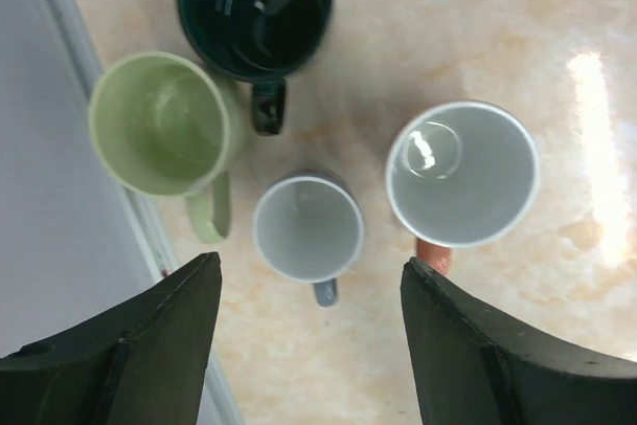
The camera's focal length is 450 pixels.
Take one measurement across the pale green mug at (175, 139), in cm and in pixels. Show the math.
Actual size ≈ 8.6 cm
Edges: (138, 191), (219, 79)
Size in pixels = √((219 − 138)² + (191 − 79)²) = 138 px
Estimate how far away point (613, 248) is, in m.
0.35
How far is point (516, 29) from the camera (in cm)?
31.4
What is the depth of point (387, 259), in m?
0.37
